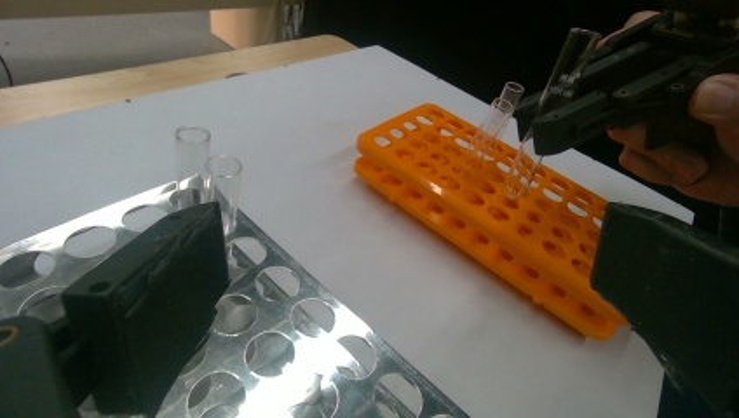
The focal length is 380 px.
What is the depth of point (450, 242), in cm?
31.7
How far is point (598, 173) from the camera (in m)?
0.460
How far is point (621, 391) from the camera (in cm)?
25.0
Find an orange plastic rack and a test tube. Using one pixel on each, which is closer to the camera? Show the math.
Orange plastic rack: at (530, 235), depth ≈ 27.2 cm
Test tube: at (190, 134), depth ≈ 17.2 cm
Comparison: 17.2 < 27.2
Closer: test tube
